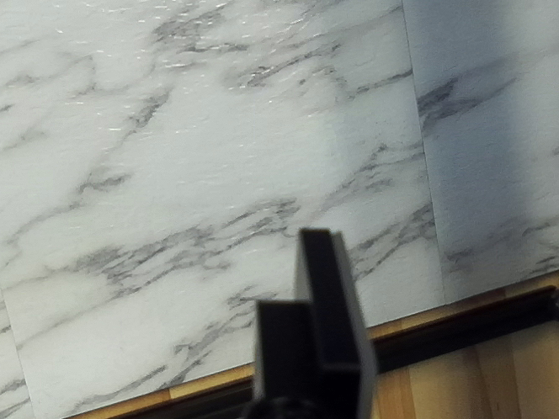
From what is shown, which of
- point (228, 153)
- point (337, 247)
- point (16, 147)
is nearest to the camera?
point (337, 247)

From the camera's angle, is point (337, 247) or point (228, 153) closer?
point (337, 247)

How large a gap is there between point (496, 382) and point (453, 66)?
245mm

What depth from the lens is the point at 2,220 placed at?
0.541 meters

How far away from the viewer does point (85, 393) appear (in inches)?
22.57

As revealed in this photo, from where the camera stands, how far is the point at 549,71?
66.5 cm

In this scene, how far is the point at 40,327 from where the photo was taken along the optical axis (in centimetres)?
55.7

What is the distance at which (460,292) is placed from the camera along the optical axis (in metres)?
0.664

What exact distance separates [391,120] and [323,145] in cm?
5.3

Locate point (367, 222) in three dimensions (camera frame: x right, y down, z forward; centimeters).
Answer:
(6.1, 1.0, 63.0)

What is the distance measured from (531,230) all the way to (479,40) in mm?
148

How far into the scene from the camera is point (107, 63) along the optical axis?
1.810 feet

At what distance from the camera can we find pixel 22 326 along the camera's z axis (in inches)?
21.78

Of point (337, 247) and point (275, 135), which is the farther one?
point (275, 135)

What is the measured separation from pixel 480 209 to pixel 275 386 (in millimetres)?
563

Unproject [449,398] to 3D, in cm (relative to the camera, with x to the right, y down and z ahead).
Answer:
(12.9, 14.4, 68.1)

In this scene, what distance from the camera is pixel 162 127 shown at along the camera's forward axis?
569mm

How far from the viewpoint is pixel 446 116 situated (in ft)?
2.100

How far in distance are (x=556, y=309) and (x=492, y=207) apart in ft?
0.302

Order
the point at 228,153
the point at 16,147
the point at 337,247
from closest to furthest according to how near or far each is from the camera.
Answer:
the point at 337,247
the point at 16,147
the point at 228,153

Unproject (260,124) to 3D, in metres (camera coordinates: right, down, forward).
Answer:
(-0.013, -0.056, 0.593)

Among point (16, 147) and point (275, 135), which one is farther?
point (275, 135)

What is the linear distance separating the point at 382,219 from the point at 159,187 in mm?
163
